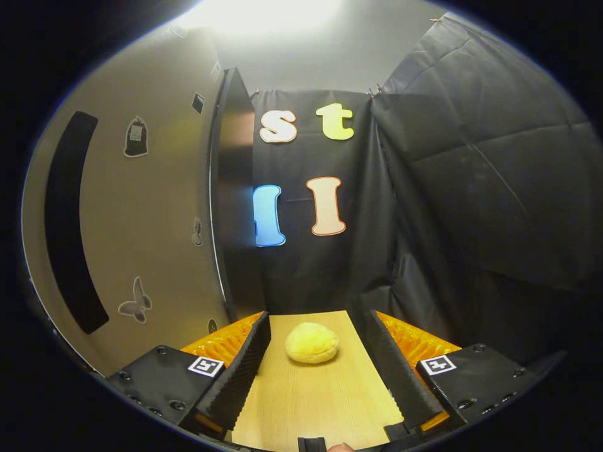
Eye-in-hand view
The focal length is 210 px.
Input: How much further from the camera does the point at 247,104 appear to be than the point at 483,265?
Output: 17.6 centimeters.
Input: Looking at this photo, is the point at 327,196 or the point at 224,102 farther from where the picture was taken?
Output: The point at 327,196.
Input: How far does the camera sit from the point at 195,311?
Output: 26.4 centimeters.
Input: Quick one: depth of the point at 298,174?
Output: 95.8 centimeters.
Input: Please compute the straight-line distance between the point at 483,265 and the point at 327,196.
Output: 75.6 centimeters.
Input: What's the spatial distance between the point at 399,304 and the point at 195,311?
Output: 91.8 centimeters.
